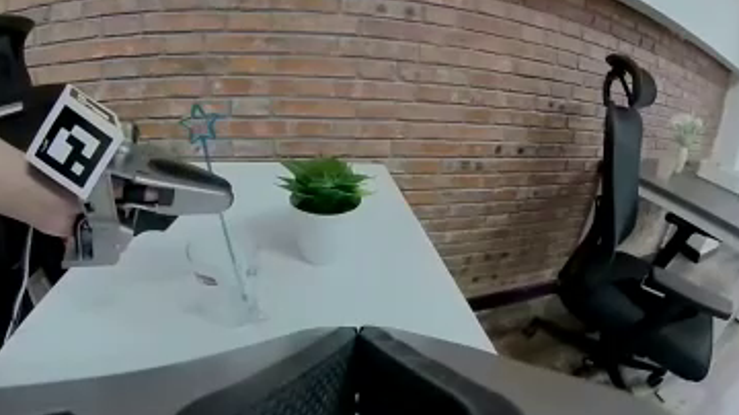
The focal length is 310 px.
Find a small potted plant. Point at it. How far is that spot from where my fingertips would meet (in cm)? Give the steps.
Where the fingertips would meet: at (337, 325), depth ~ 10.7 cm
Small potted plant: at (325, 187), depth ~ 44.0 cm
Ahead = object depth - fingertip depth = 44.0 - 10.7 = 33.3 cm
Right of the fingertips ~ -3.8 cm
Down from the fingertips ~ -4.0 cm
Distance = sqrt(ahead**2 + right**2 + down**2) = sqrt(33.3**2 + (-3.8)**2 + (-4.0)**2) = 33.8 cm
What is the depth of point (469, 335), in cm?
34.8
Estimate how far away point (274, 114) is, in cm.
87.2
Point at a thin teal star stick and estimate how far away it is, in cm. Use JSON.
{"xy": [202, 126], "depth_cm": 84.0}
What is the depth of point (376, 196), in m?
0.73
